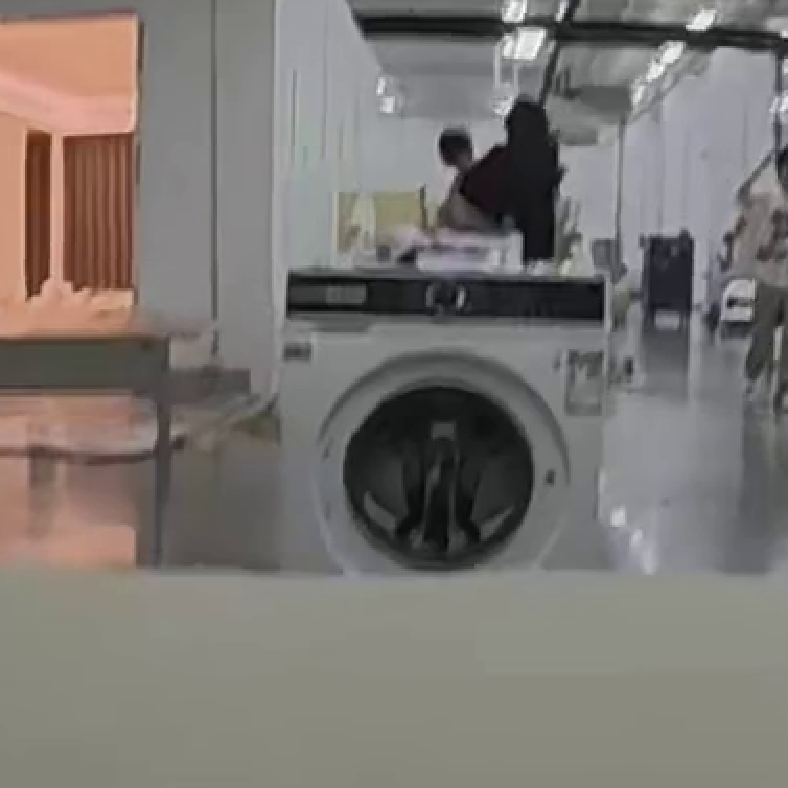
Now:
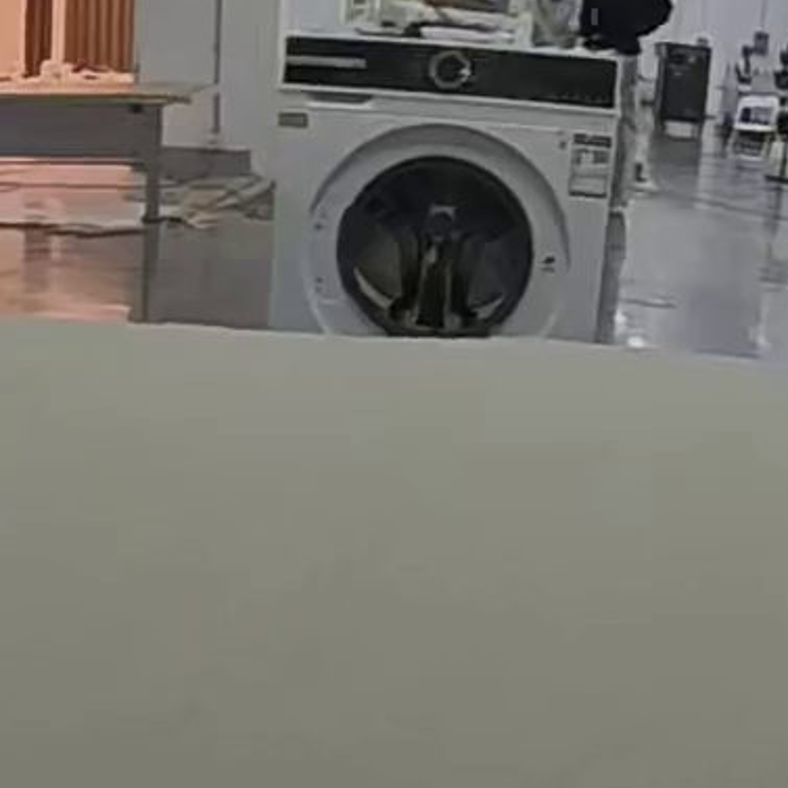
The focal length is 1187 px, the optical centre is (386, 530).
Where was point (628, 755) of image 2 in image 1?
out of view
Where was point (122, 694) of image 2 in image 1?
out of view
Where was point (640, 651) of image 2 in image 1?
out of view
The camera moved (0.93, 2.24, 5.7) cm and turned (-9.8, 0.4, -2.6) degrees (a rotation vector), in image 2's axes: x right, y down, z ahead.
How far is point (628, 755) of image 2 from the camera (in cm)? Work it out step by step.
In image 1: out of view, so can't triangulate
Depth ≈ 43.6 cm
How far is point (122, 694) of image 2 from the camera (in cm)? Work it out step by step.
In image 1: out of view, so can't triangulate
Depth ≈ 45.3 cm
